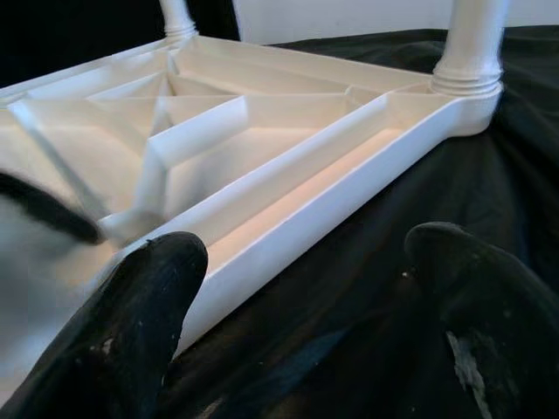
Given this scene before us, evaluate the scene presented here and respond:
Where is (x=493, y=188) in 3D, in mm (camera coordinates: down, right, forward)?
(-10, 133, 221)

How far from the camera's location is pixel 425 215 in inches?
8.12

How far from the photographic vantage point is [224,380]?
0.479 feet

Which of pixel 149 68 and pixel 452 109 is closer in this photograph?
pixel 452 109

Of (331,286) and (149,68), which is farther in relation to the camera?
(149,68)

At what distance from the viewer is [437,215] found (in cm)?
20.6

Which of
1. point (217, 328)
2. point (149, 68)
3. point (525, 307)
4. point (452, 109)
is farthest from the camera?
point (149, 68)

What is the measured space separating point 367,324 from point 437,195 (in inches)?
4.14

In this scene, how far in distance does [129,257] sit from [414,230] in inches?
2.94

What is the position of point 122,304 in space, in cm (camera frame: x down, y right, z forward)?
(1.8, -2.9, 6.4)

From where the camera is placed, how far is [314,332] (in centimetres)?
15.7

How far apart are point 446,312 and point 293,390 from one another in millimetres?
84

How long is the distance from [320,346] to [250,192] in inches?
3.54

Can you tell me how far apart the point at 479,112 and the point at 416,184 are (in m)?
0.082

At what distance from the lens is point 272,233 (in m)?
0.157

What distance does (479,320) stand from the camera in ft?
0.229

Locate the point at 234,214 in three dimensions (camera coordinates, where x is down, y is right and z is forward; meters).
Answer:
(0.005, -0.025, 0.196)

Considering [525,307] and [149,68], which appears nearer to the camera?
[525,307]

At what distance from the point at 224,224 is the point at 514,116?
9.83 inches

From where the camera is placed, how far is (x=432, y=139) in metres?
0.242

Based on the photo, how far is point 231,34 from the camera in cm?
57.4

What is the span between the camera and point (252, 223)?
0.201 m

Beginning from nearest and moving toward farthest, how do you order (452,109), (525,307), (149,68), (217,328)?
(525,307) → (217,328) → (452,109) → (149,68)
